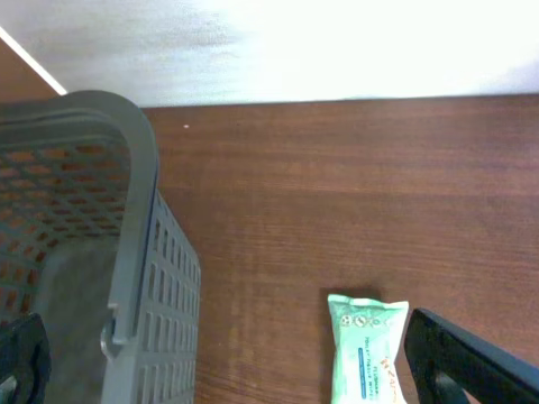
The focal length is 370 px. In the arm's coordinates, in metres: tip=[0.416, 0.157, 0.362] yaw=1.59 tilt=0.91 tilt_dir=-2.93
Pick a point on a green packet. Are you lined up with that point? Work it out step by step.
Green packet: pixel (368, 320)
Where the gripper would land if it went straight down: (302, 361)
Error right in the image: about 0.077 m
Error up in the image: about 0.042 m
Image right, in the arm's axes = (cos(yaw), sin(yaw)) = (cos(1.59), sin(1.59)) = (-0.019, 1.000)
Image up, in the arm's axes = (-sin(yaw), cos(yaw)) = (-1.000, -0.019)
Move = error right * image right + error up * image up = 0.077 * (-0.019, 1.000) + 0.042 * (-1.000, -0.019) = (-0.043, 0.076) m
New position = tip + move = (0.416, 0.157) + (-0.043, 0.076) = (0.373, 0.233) m
Length of the move = sqrt((-0.043)^2 + 0.076^2) = 0.087 m
Lined up (within 0.02 m)? 0.087 >= 0.02, so no
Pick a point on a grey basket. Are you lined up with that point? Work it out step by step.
Grey basket: pixel (21, 222)
Where the gripper would land if it went straight down: (302, 361)
Error right in the image: about -0.331 m
Error up in the image: about 0.157 m
Image right, in the arm's axes = (cos(yaw), sin(yaw)) = (cos(1.59), sin(1.59)) = (-0.019, 1.000)
Image up, in the arm's axes = (-sin(yaw), cos(yaw)) = (-1.000, -0.019)
Move = error right * image right + error up * image up = -0.331 * (-0.019, 1.000) + 0.157 * (-1.000, -0.019) = (-0.151, -0.334) m
New position = tip + move = (0.416, 0.157) + (-0.151, -0.334) = (0.265, -0.177) m
Length of the move = sqrt((-0.151)^2 + (-0.334)^2) = 0.367 m
Lined up (within 0.02 m)? 0.367 >= 0.02, so no
